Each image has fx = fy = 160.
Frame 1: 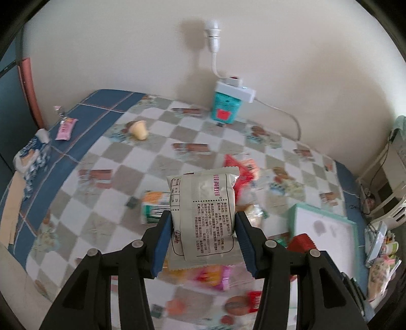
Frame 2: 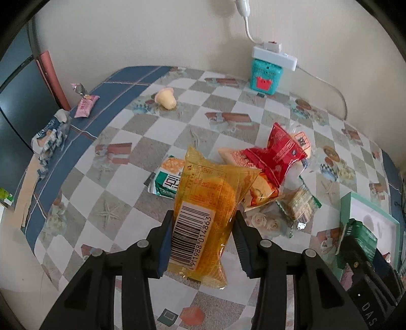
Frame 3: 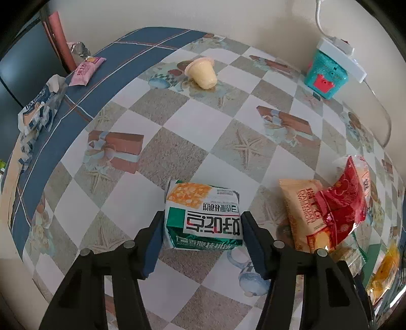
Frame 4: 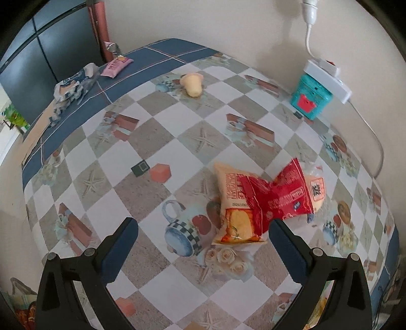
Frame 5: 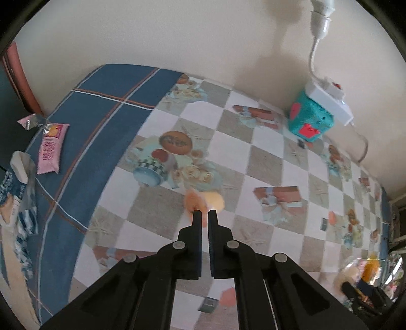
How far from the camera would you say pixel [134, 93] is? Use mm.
around 269 mm
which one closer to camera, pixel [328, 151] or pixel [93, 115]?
pixel [93, 115]
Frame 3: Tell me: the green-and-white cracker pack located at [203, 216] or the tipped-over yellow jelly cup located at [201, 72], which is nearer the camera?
the green-and-white cracker pack
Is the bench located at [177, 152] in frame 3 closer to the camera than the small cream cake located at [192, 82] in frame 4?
yes
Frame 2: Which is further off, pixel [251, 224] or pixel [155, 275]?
pixel [251, 224]
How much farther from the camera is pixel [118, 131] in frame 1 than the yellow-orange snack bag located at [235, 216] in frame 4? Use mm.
215 mm
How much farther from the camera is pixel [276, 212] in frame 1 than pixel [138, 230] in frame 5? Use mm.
138 mm
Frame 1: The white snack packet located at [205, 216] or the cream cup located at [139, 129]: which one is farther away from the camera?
the cream cup
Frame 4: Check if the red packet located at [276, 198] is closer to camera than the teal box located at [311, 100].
yes
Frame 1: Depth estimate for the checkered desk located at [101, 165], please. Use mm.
around 306 mm
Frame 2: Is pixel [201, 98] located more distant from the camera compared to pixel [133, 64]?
no
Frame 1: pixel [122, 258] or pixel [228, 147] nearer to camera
pixel [122, 258]
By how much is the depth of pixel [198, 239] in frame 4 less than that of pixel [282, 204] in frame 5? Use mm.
40 mm
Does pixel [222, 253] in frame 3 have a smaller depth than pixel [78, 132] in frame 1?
yes
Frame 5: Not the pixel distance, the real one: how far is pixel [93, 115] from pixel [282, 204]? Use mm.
around 375 mm
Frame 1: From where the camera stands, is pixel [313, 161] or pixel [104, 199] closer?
pixel [104, 199]
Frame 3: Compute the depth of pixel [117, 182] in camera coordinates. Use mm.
around 156 mm
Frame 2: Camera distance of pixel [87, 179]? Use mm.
around 232 mm
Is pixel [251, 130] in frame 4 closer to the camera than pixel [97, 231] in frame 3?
no
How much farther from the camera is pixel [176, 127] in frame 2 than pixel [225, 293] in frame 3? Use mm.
165 mm
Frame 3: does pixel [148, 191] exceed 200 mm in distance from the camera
no
